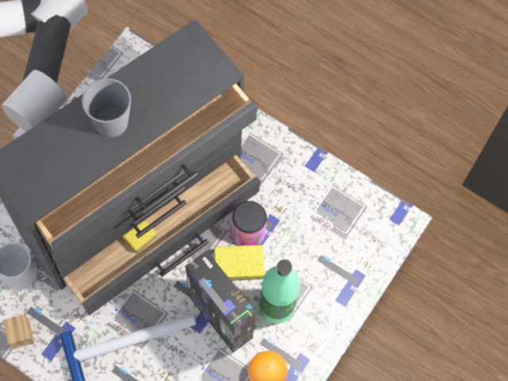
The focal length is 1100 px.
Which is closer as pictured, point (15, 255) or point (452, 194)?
point (15, 255)

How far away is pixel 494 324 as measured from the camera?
10.986ft

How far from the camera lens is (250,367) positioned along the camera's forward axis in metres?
2.272

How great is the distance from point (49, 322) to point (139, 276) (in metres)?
0.214

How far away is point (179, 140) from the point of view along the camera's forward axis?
212.8 cm

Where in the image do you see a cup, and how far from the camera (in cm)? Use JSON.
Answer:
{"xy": [108, 106], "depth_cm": 204.9}

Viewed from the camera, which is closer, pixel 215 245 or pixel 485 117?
pixel 215 245

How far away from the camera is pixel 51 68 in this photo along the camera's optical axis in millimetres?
2217

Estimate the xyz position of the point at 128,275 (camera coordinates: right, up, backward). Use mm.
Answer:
(-262, -179, -2307)

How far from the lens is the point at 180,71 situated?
6.856 feet

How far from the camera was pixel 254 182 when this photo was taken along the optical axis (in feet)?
7.838

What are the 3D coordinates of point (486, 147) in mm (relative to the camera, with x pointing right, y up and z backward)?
(676, 126, -3203)

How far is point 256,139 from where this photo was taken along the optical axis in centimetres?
251.5

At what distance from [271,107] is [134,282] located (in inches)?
52.65

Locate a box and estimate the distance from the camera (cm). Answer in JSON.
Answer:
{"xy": [220, 302], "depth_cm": 214.3}

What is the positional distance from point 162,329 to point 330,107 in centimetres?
145.3

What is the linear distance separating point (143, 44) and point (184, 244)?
513 millimetres

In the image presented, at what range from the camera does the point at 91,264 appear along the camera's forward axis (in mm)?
2385

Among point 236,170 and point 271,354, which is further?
point 236,170
